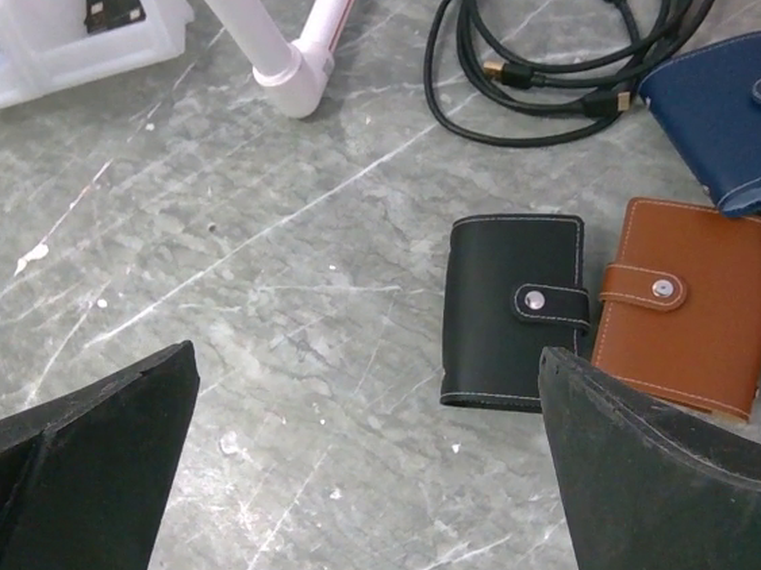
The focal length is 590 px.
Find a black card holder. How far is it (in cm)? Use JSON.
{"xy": [517, 307], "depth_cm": 30.0}
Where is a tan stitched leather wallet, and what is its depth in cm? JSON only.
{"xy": [692, 273], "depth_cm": 29.5}
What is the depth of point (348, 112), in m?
0.41
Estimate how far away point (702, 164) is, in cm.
29.8
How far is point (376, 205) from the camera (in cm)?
37.9
